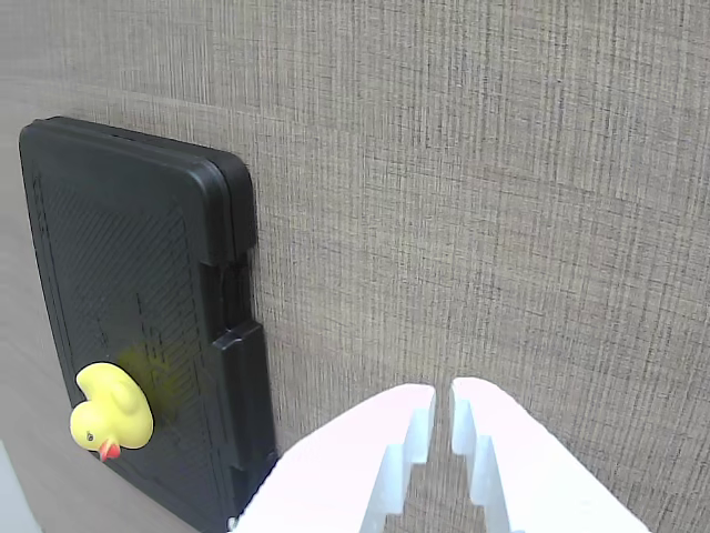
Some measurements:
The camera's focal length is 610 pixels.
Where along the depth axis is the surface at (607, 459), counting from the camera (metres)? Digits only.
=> 0.151
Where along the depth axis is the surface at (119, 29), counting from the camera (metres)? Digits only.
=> 0.178
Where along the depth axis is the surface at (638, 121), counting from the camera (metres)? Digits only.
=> 0.118
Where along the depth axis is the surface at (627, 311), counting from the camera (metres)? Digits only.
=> 0.135
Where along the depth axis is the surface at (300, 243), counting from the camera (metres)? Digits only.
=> 0.173
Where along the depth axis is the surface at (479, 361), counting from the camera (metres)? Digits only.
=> 0.158
